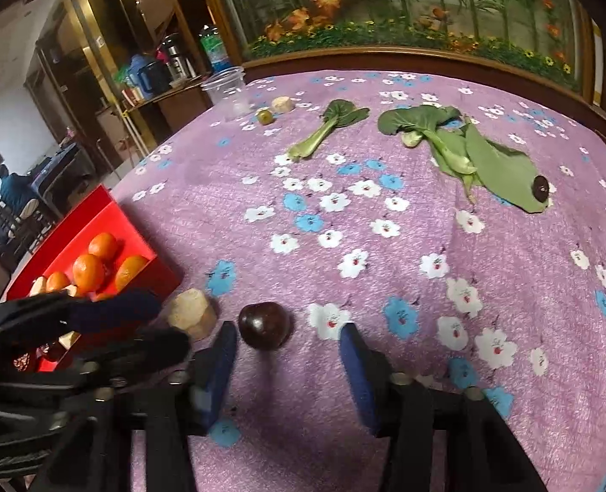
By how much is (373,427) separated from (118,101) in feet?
7.565

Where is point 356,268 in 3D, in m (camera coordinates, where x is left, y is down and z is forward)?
(-0.034, 0.014, 0.159)

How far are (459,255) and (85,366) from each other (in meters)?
0.205

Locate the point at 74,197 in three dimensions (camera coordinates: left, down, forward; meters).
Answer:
(3.337, -0.791, 2.694)

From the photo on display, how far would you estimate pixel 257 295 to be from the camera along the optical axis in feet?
0.529

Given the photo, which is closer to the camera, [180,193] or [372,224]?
[372,224]

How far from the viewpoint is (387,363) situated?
0.087m

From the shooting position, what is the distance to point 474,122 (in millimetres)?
265

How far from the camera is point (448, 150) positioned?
0.669 ft

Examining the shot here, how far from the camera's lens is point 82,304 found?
100 millimetres

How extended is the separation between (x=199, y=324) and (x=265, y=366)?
47 millimetres

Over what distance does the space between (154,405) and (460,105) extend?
0.463 m

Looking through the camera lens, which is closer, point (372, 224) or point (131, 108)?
point (372, 224)

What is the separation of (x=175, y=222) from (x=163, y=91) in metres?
1.591

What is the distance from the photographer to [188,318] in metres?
0.141

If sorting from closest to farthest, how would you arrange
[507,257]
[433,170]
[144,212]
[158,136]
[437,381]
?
1. [437,381]
2. [507,257]
3. [433,170]
4. [144,212]
5. [158,136]

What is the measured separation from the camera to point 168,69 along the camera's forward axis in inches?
48.30

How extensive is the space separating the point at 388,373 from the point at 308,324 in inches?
2.65

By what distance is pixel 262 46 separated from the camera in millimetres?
1066

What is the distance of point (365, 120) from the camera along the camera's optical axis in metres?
0.298

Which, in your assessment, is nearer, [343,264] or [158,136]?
[343,264]

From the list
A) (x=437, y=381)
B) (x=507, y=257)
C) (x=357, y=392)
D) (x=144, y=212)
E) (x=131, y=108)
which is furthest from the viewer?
(x=131, y=108)

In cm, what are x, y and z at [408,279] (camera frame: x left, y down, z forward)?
(-6.3, 2.0, 14.6)
